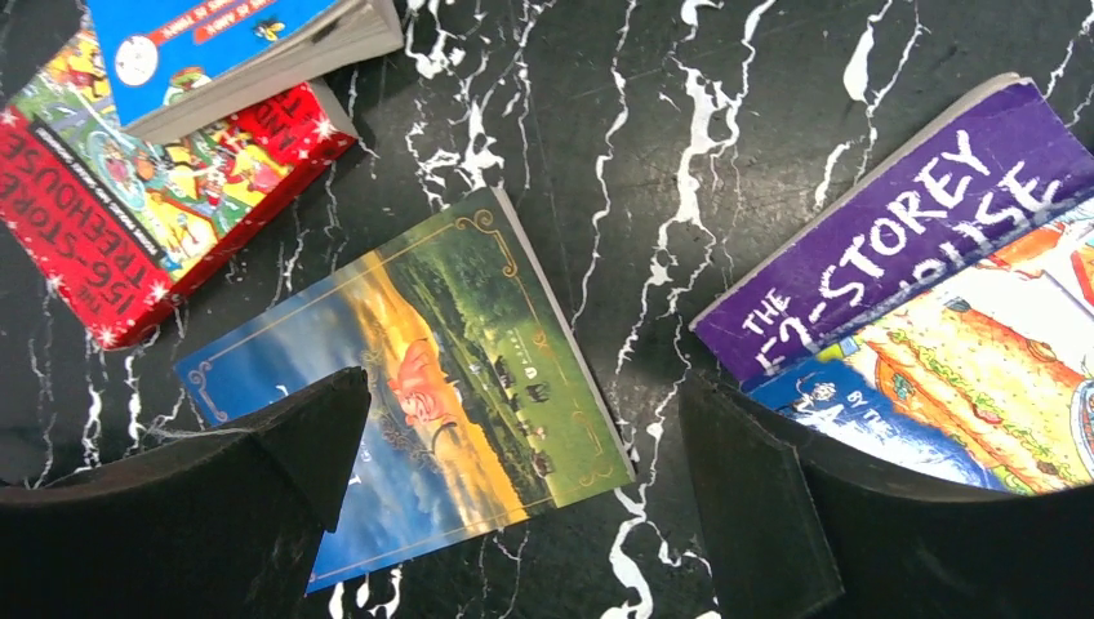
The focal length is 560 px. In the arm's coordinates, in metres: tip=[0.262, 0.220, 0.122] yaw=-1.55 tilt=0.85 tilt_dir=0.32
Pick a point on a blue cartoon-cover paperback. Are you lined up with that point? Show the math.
Blue cartoon-cover paperback: pixel (179, 41)
Going straight down, the gripper lands at: (604, 338)
Gap right in the image ≈ -0.176 m
Gap up in the image ≈ 0.131 m
Image right, in the arm's axes = (cos(yaw), sin(yaw)) = (cos(-1.55), sin(-1.55)) = (0.021, -1.000)
Image up, in the arm's axes = (-sin(yaw), cos(yaw)) = (1.000, 0.021)
Move = gap right × image right + gap up × image up = -0.176 × (0.021, -1.000) + 0.131 × (1.000, 0.021) = (0.127, 0.179) m
Goal = tip + move = (0.262, 0.220) + (0.127, 0.179) = (0.389, 0.399) m
Distance to move = √(0.127² + 0.179²) = 0.219 m
Lined up (within 0.02 m)? 0.219 ≥ 0.02, so no
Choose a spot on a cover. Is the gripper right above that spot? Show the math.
Cover: pixel (492, 448)
Going straight down, the gripper lands at: (604, 338)
Gap right in the image ≈ -0.052 m
Gap up in the image ≈ -0.053 m
Image right, in the arm's axes = (cos(yaw), sin(yaw)) = (cos(-1.55), sin(-1.55)) = (0.021, -1.000)
Image up, in the arm's axes = (-sin(yaw), cos(yaw)) = (1.000, 0.021)
Move = gap right × image right + gap up × image up = -0.052 × (0.021, -1.000) + (-0.053) × (1.000, 0.021) = (-0.054, 0.051) m
Goal = tip + move = (0.262, 0.220) + (-0.054, 0.051) = (0.208, 0.271) m
Distance to move = √((-0.054)² + 0.051²) = 0.074 m
Lined up (within 0.02 m)? 0.074 ≥ 0.02, so no
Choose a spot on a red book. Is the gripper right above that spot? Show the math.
Red book: pixel (130, 213)
Going straight down, the gripper lands at: (604, 338)
Gap right in the image ≈ -0.250 m
Gap up in the image ≈ 0.062 m
Image right, in the arm's axes = (cos(yaw), sin(yaw)) = (cos(-1.55), sin(-1.55)) = (0.021, -1.000)
Image up, in the arm's axes = (-sin(yaw), cos(yaw)) = (1.000, 0.021)
Move = gap right × image right + gap up × image up = -0.250 × (0.021, -1.000) + 0.062 × (1.000, 0.021) = (0.057, 0.251) m
Goal = tip + move = (0.262, 0.220) + (0.057, 0.251) = (0.319, 0.471) m
Distance to move = √(0.057² + 0.251²) = 0.257 m
Lined up (within 0.02 m)? 0.257 ≥ 0.02, so no
